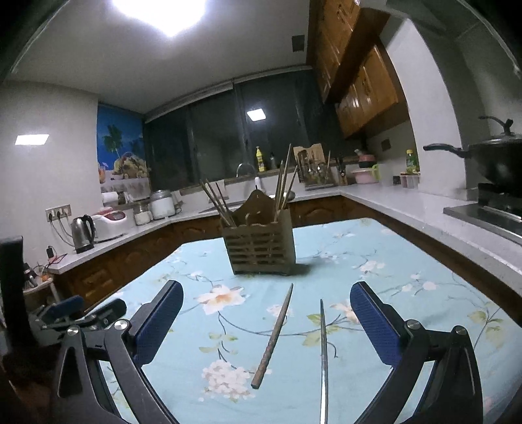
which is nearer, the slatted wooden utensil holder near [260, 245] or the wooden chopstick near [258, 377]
wooden chopstick
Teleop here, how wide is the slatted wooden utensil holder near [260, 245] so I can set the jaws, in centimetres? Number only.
15.6
